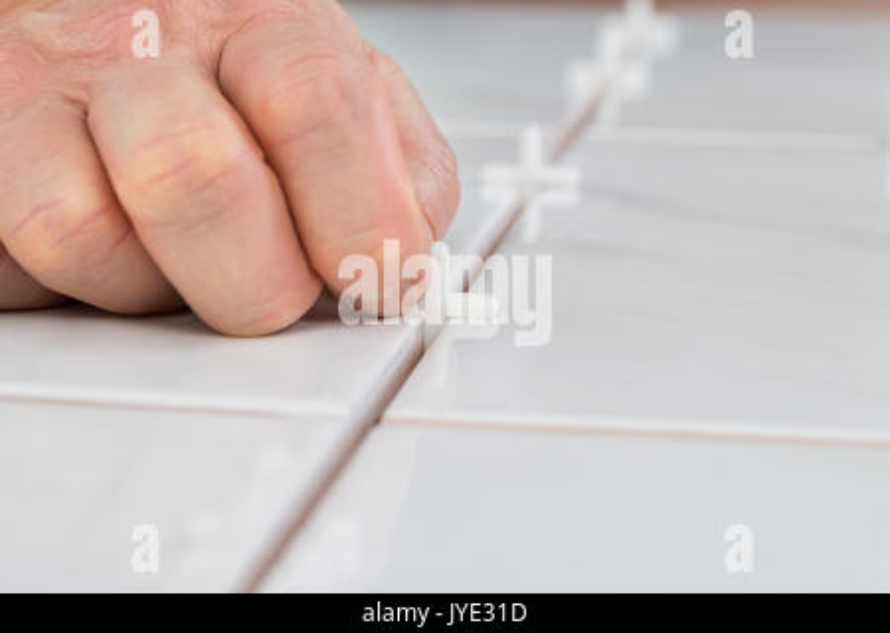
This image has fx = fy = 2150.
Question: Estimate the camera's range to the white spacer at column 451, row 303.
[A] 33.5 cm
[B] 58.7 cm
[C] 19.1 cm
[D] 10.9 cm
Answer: A

